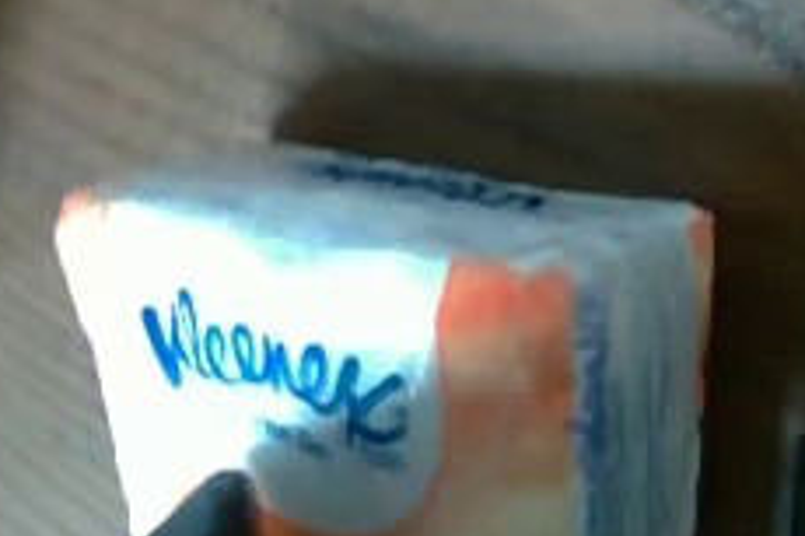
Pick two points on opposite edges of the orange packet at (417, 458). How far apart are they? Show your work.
Actual span ≈ 5.0 cm
Edge pixels: (117, 458), (698, 458)
Span in the image = 698 - 117 = 581 px
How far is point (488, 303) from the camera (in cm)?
7.7
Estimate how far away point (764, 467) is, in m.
0.098
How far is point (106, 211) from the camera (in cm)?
9.6
